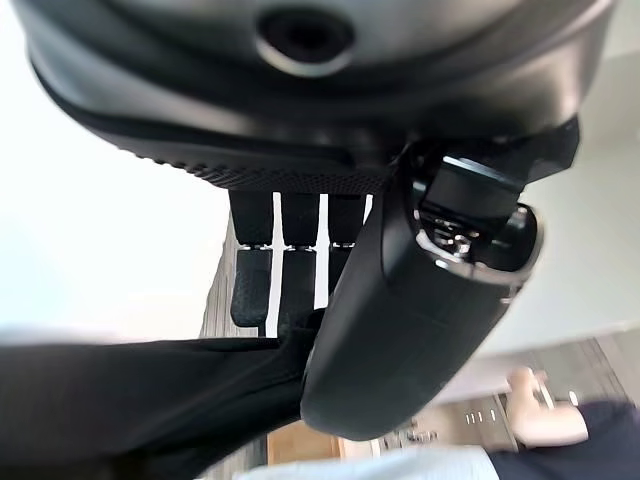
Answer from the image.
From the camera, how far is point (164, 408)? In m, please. Depth: 0.136 metres.
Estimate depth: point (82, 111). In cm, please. Its depth is about 6.5 centimetres.
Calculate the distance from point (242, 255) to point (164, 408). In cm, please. It's about 7.8 centimetres.
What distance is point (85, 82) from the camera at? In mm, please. The camera is 62 millimetres from point (85, 82).
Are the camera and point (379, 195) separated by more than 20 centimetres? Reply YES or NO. NO
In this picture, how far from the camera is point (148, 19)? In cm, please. Looks like 5.4 centimetres.
